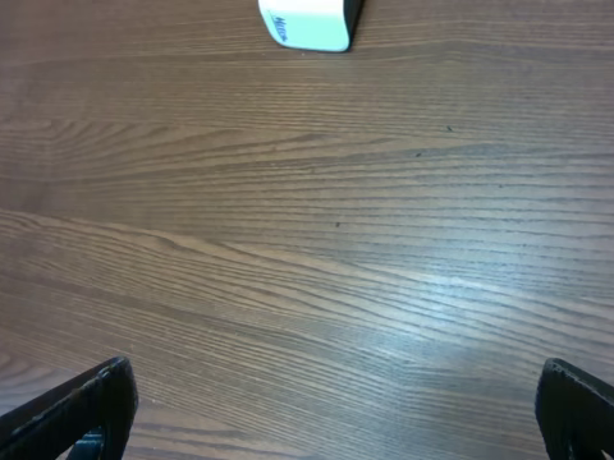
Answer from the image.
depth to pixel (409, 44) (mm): 397
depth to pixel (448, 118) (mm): 367
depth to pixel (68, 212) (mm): 504
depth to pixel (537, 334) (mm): 304
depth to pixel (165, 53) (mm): 509
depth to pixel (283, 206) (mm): 405
